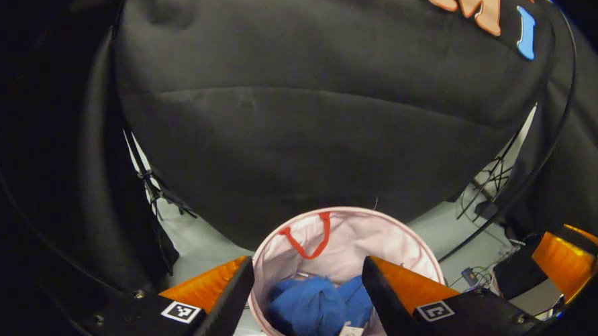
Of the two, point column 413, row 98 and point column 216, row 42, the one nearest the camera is point column 216, row 42.
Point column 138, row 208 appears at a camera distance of 51.2 centimeters.
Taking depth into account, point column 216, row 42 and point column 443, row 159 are 75.3 centimeters apart.
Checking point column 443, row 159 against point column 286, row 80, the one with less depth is point column 286, row 80.
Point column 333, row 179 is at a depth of 64.0 centimeters.
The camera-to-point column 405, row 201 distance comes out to 75.0 centimeters.
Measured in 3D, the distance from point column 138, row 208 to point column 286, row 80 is 59.2 centimeters.
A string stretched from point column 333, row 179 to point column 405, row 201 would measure 34.7 centimeters.
